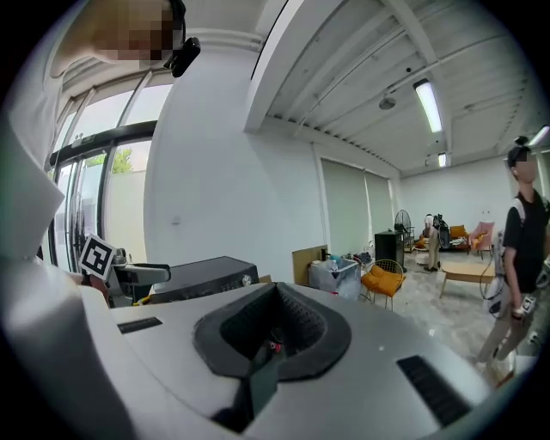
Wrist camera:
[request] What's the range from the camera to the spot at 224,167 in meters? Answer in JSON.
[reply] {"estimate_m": 1.43}
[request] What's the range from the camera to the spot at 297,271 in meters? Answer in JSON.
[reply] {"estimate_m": 1.71}
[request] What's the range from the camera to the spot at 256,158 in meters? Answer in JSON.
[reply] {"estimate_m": 1.60}
